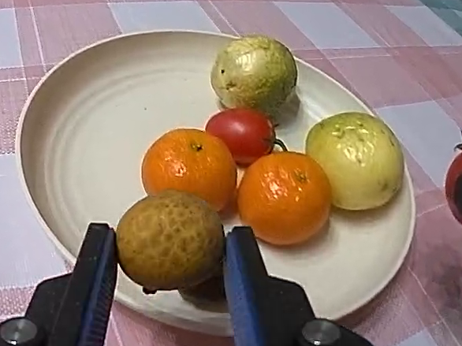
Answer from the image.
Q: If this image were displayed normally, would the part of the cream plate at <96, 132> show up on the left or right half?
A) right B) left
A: B
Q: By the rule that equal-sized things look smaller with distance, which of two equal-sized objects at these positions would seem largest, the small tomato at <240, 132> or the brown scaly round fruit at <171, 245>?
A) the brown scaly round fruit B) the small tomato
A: A
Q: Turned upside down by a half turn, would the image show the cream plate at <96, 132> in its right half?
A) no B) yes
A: B
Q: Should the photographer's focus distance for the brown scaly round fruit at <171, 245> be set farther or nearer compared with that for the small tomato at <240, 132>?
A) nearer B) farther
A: A
